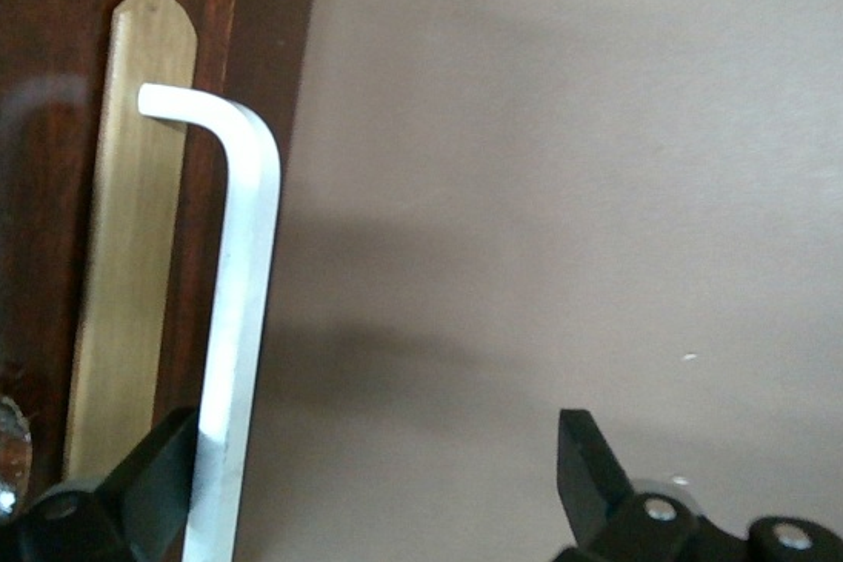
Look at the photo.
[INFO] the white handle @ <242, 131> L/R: Left
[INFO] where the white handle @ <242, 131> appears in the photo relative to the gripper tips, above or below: Above
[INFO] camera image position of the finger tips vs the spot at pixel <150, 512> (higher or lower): Higher
